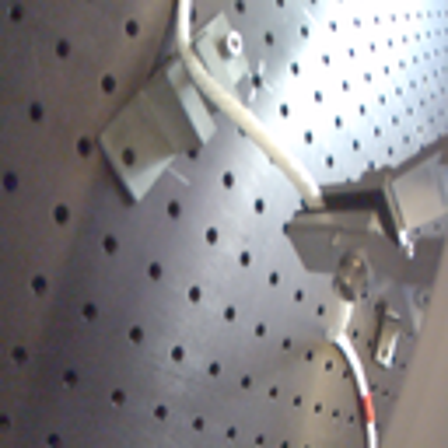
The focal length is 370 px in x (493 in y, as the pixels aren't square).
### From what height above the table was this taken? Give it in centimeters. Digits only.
16.1

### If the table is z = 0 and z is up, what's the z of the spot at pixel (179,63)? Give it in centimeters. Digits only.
2.8

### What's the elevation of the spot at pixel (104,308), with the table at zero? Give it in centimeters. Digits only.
0.0

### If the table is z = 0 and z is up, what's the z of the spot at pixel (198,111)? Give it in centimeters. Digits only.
2.8

